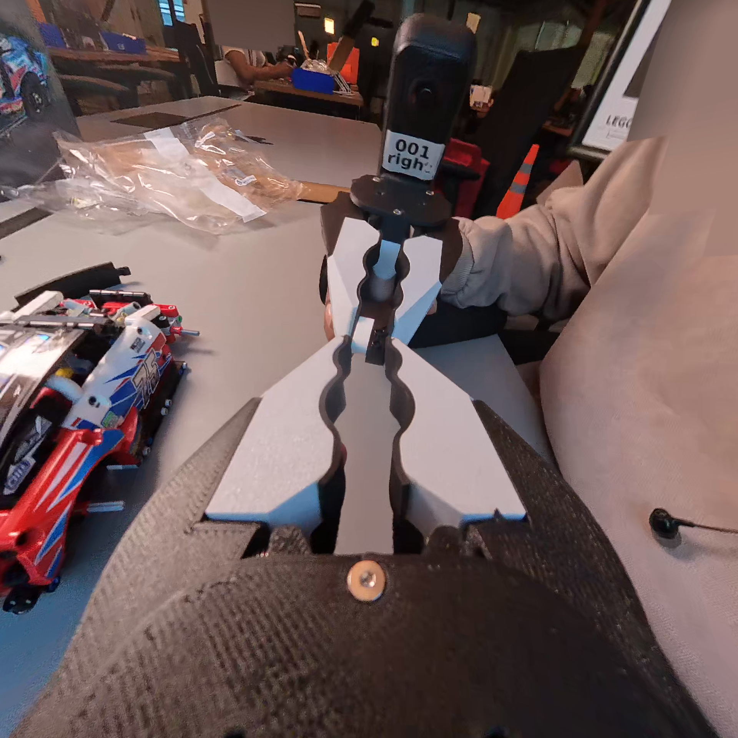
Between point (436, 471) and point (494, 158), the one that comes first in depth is point (436, 471).
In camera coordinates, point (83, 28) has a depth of 213 centimeters.
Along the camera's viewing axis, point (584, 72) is 407 centimeters out.
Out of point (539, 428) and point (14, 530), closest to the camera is point (14, 530).
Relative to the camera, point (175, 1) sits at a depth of 337 centimeters.
